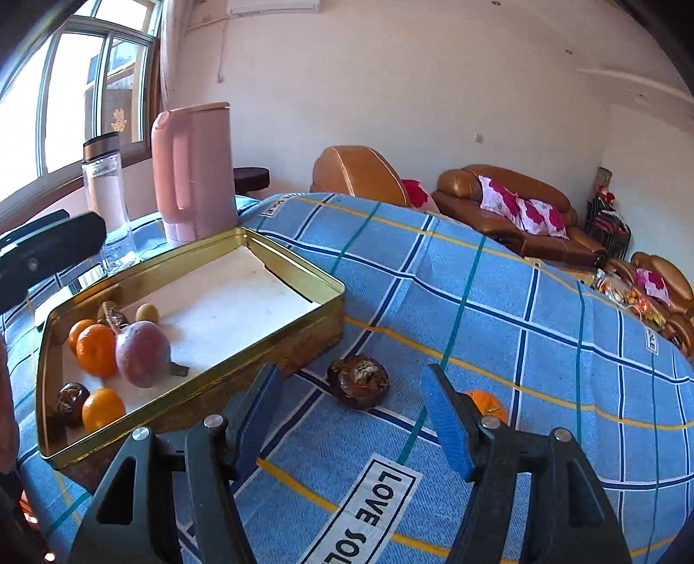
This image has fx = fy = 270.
Question: I want to know how far the pink kettle near (195, 173) is from the camera.
Answer: 304 mm

Question: Estimate the camera's range to the gold tin tray near (299, 264).
Answer: 265 mm

Question: Pick the nearer of the purple round fruit near (142, 353) and the point at (295, 236).
Answer: the purple round fruit near (142, 353)

Question: How far does the camera sit from the loose orange near (486, 401)?
Answer: 153 mm

Question: What is the depth value of the point at (262, 430)?
Answer: 83 mm

Question: Which lies at a shorter distance from the camera: the point at (322, 183) or the point at (305, 293)?
Answer: the point at (305, 293)

Question: Where along the depth axis is the point at (481, 346), counting from the camera?
Answer: 234 mm

Question: Depth estimate for the point at (386, 399), please.
Answer: 191 mm

